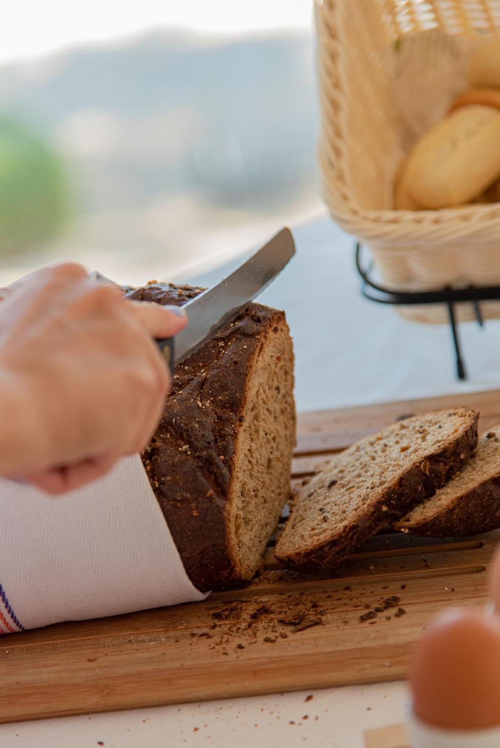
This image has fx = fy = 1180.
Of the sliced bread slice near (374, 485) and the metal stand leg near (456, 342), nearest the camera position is the sliced bread slice.
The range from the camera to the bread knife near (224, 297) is 50.6 cm.
